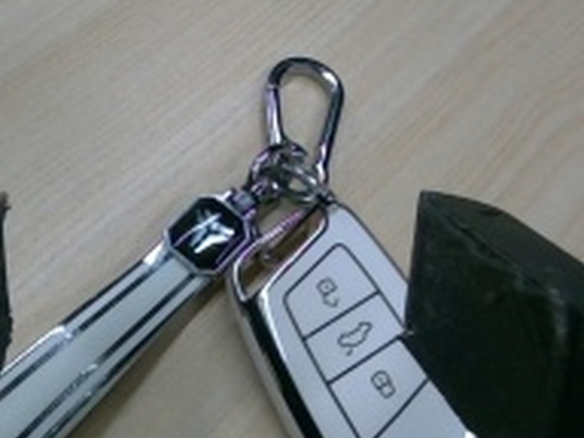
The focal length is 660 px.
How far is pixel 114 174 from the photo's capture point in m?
0.166

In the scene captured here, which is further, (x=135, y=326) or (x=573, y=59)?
(x=573, y=59)

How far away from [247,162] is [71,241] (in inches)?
2.01

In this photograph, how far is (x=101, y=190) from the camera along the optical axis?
0.536 ft

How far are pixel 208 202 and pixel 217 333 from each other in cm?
3.1

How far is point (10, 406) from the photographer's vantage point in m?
0.123

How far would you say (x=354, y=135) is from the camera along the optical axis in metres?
0.189

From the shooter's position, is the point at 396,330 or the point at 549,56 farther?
the point at 549,56

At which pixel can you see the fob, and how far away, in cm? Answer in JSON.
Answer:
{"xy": [357, 378], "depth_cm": 14.5}

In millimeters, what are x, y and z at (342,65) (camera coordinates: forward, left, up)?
(198, -14, 45)

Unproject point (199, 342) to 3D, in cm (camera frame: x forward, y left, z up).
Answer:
(15.5, 2.2, -2.9)

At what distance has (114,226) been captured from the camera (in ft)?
0.526

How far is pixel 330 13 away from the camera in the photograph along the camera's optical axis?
20.4 centimetres

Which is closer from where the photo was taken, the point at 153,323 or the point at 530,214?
the point at 153,323

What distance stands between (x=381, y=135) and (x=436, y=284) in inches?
3.95

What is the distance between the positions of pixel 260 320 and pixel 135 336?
28 mm

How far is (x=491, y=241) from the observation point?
0.088 meters

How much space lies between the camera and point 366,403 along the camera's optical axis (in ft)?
0.473
